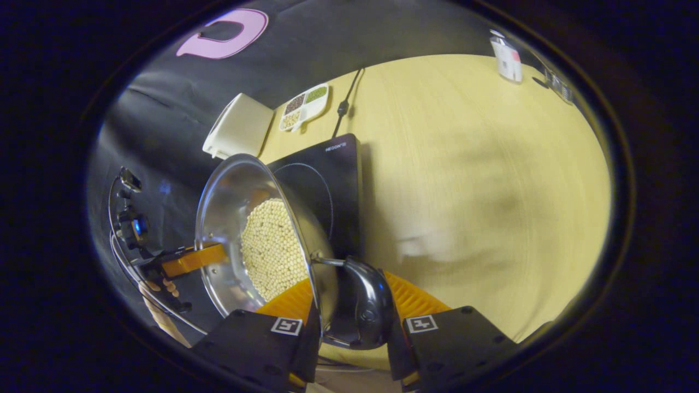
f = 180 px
Query: What distance separates point (212, 213) from the camera?
Result: 224 mm or so.
Query: distance from camera to point (367, 129)?
Result: The camera is 300 mm from point (367, 129).
Query: What's the depth of point (455, 204) in this frame?
Result: Approximately 200 mm.
Query: Along the viewing direction, how far away is point (243, 238)?
Result: Roughly 257 mm from the viewpoint.
Query: Tell me how far into the scene point (437, 244) sits, measured from the camera.
Result: Its depth is about 200 mm.
Query: Estimate the camera's range to point (334, 148).
Result: The depth is 253 mm.
Query: From the camera, how far is point (250, 147)?
Result: Maybe 430 mm.
Query: Checking: how far is point (367, 129) from point (455, 204)?
Result: Just about 213 mm.
